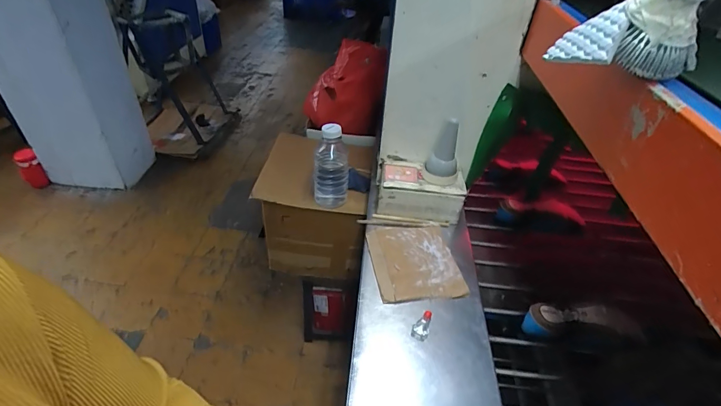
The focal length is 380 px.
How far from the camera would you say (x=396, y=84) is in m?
0.860

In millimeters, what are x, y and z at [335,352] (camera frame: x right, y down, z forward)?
(-94, 572, 1445)

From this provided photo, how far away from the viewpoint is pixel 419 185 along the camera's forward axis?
0.889 meters

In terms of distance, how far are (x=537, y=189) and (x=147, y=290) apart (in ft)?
5.582

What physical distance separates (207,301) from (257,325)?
0.851ft

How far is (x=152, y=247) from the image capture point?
1835 millimetres

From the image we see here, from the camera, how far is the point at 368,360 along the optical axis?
0.621m

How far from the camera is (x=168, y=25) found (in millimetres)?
2244

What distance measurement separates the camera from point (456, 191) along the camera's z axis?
0.867 metres

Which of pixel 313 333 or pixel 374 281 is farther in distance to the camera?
pixel 313 333

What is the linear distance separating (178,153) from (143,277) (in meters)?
1.004

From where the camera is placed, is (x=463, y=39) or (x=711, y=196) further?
(x=463, y=39)

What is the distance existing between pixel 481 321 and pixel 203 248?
4.989 ft

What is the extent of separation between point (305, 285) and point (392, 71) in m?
0.810

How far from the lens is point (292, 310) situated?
167.8cm

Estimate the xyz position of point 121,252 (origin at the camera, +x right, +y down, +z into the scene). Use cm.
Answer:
(-118.2, 24.6, 186.6)

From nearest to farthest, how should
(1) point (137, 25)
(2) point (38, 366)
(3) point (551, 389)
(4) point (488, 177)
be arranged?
(2) point (38, 366), (3) point (551, 389), (4) point (488, 177), (1) point (137, 25)

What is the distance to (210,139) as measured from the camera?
266.3cm

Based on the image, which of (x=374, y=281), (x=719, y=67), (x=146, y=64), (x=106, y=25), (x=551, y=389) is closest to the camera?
(x=719, y=67)

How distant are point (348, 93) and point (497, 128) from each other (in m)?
0.519

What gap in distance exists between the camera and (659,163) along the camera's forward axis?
353mm

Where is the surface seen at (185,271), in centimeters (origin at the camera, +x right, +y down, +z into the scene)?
(-82.0, 31.9, 176.5)

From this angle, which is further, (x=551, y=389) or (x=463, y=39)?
(x=551, y=389)
